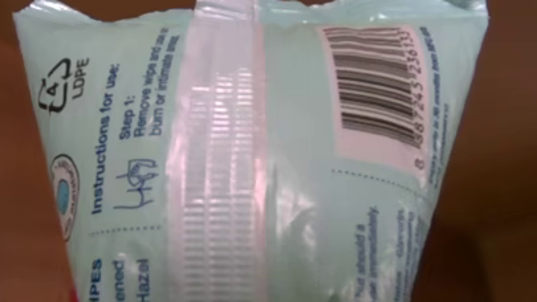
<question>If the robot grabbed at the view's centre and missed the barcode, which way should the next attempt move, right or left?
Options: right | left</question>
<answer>right</answer>
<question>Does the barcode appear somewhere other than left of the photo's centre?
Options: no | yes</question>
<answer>yes</answer>
